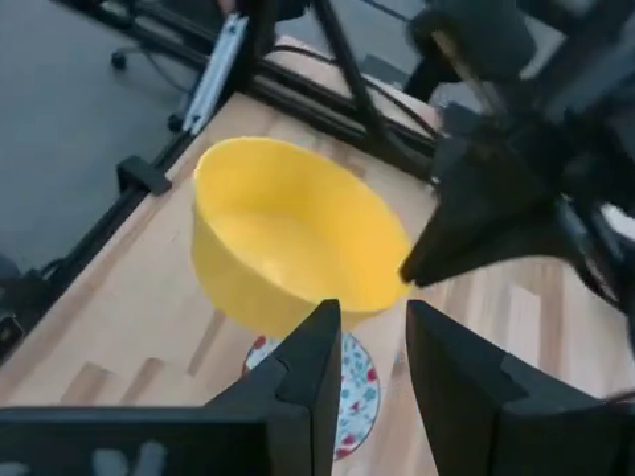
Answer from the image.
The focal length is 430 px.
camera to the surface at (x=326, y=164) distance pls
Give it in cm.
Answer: 25.2
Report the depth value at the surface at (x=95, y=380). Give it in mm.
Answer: 368
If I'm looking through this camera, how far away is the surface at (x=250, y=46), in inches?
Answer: 22.3
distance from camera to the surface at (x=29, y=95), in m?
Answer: 1.531
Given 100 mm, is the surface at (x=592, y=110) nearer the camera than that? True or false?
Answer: false
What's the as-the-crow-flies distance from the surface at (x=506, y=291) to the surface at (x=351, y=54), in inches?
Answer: 14.2
